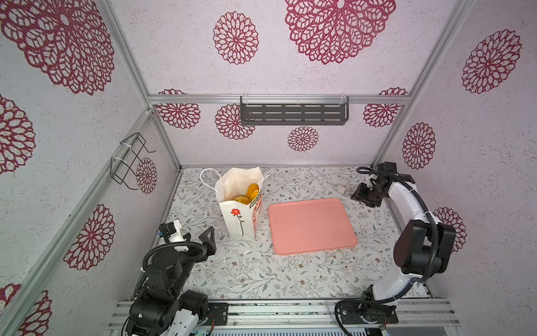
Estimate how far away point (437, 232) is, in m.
0.442
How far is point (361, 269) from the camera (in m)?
0.864
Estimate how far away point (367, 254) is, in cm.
90.9
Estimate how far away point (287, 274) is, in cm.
85.5
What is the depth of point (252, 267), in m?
0.866
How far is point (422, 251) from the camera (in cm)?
48.1
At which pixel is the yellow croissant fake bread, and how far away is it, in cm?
(252, 187), 95.3 cm
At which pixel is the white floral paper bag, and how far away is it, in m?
(241, 220), 0.836 m
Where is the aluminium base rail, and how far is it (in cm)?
(318, 314), 77.2 cm
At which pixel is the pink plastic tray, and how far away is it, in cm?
(304, 222), 99.6 cm
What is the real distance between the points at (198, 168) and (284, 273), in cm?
76.9
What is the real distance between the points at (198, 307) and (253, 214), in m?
0.351
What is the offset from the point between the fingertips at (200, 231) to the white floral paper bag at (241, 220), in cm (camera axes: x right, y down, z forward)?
11.1, -1.0, 16.1
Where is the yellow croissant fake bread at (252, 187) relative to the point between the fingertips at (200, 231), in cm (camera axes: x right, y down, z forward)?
14.8, -14.1, 27.7
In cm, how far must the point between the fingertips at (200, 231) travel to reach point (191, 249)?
10.6
